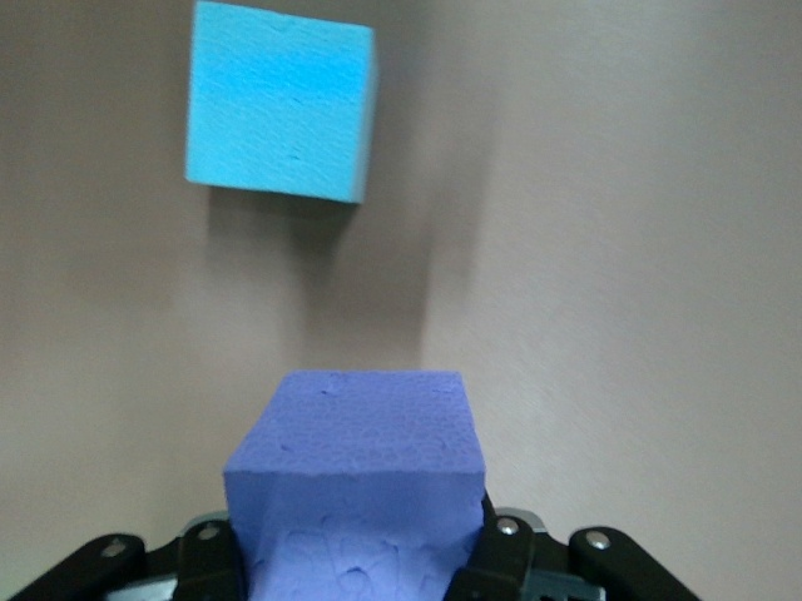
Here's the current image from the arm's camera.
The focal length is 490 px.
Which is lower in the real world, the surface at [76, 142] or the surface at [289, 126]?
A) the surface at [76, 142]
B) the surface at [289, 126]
A
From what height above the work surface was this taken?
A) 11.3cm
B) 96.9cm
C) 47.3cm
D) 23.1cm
D
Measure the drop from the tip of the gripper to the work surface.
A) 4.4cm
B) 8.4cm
B
